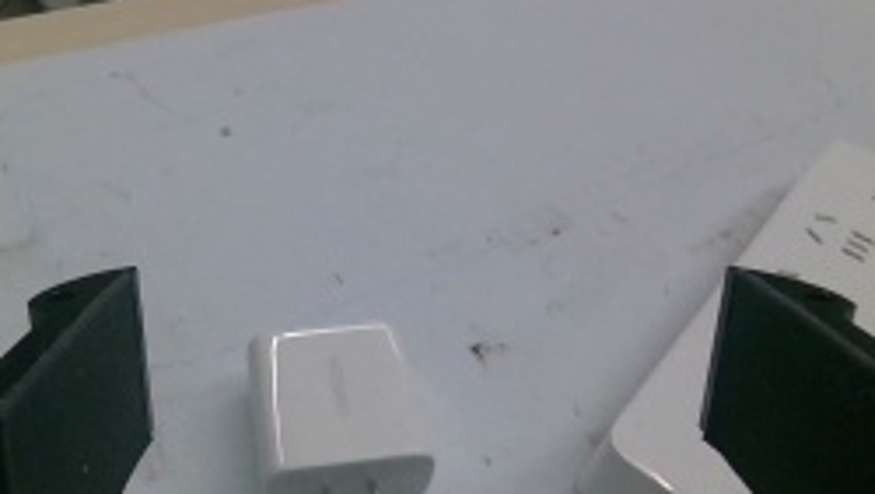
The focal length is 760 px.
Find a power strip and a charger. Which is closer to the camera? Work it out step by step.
Power strip: pixel (873, 232), depth ≈ 28.3 cm
Charger: pixel (341, 453), depth ≈ 20.2 cm
Comparison: 20.2 < 28.3
Closer: charger
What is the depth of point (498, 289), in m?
0.288
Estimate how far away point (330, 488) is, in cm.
20.7
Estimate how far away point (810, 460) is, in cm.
8.4
